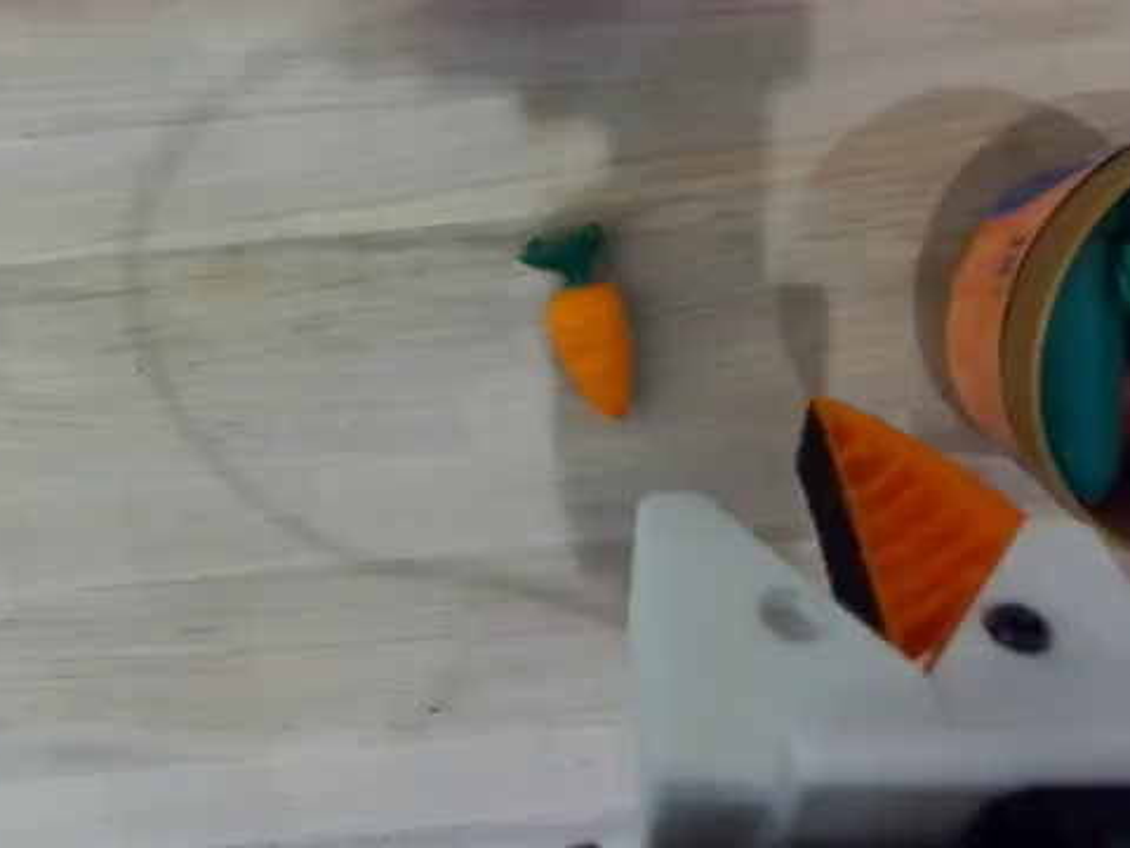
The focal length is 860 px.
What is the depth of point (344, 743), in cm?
37.7
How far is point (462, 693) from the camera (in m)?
0.375
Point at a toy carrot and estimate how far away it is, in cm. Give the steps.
Location: (585, 316)
Edges: (560, 234), (609, 416)
Size in pixels = sqrt((609 - 560)**2 + (416 - 234)**2) = 188 px
Actual size ~ 7.3 cm
Depth = focal length * actual size / size in pixels = 860 * 7.3 / 188 = 33.4 cm
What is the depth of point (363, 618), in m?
0.369
